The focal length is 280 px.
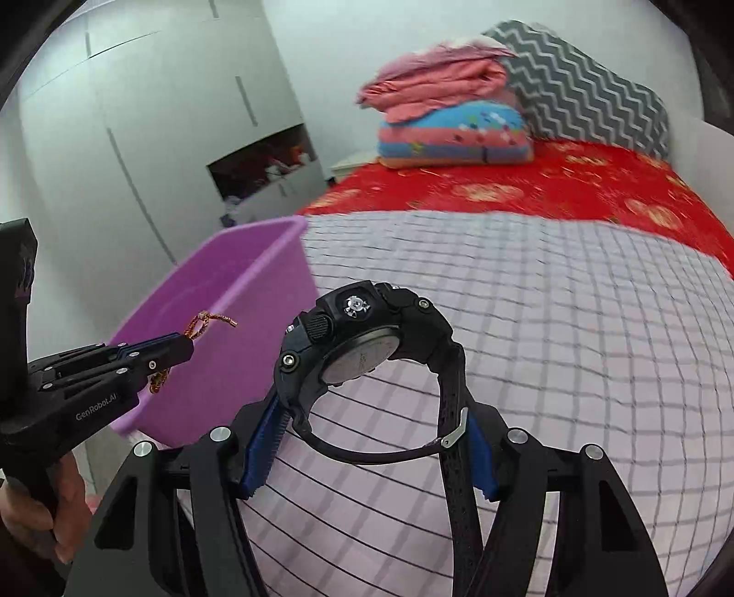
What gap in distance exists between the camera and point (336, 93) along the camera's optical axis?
1.712 metres

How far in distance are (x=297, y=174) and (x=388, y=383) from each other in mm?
2226

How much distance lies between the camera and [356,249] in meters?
0.650

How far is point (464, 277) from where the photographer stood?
480 millimetres

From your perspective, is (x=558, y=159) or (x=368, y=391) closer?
(x=368, y=391)

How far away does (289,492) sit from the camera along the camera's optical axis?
10.88 inches

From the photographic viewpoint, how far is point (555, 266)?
0.436 meters

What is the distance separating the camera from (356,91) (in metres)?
1.637

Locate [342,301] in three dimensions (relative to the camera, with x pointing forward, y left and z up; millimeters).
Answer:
(102, 10, 4)

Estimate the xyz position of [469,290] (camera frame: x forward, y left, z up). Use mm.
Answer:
(452, -170, 37)

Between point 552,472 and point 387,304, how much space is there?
0.274 ft

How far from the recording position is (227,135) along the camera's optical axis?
1.485 m

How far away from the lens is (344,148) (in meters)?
2.082

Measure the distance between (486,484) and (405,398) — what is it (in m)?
0.282

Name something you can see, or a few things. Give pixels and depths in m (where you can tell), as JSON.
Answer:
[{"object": "bracelet", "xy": [207, 322]}, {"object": "bin", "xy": [239, 294], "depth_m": 0.268}, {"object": "black sport watch", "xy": [367, 340], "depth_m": 0.104}]

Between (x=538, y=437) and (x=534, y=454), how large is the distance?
0.799ft

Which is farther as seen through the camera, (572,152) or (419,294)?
(572,152)

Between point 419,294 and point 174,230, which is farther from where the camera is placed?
point 174,230
